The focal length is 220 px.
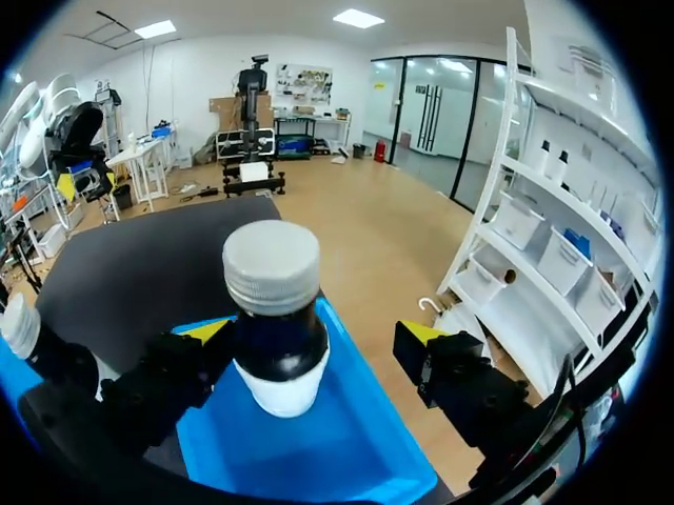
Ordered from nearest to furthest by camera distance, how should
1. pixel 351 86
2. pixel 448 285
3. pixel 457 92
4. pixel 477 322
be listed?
1. pixel 477 322
2. pixel 448 285
3. pixel 457 92
4. pixel 351 86

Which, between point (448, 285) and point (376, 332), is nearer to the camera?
point (376, 332)

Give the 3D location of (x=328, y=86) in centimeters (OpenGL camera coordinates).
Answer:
(6.9, 313.2, -356.0)

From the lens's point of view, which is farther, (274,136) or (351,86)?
(351,86)

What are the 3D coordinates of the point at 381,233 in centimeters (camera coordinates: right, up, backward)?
(51.4, 11.8, -196.2)

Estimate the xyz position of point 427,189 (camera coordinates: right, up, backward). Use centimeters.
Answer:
(154.8, 85.2, -304.6)

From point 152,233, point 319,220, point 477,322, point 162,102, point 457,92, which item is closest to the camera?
point 152,233

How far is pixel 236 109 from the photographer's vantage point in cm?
290.6

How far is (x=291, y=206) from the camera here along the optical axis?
7.258ft

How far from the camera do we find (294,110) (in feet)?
11.886

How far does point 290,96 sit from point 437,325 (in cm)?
421.0

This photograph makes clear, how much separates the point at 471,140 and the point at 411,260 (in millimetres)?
2146

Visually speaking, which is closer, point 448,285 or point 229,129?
point 448,285

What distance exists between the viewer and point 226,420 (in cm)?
16.0

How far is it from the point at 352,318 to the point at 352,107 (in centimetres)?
433.9

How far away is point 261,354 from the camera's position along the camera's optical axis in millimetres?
92

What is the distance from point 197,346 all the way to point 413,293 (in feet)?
4.916

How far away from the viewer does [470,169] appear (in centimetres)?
250.9

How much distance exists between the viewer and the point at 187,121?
2863 millimetres

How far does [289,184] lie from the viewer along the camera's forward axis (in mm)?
2668

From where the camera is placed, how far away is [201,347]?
7.0 centimetres

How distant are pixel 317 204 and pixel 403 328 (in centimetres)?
224.9

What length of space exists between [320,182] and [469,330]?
2.372 meters
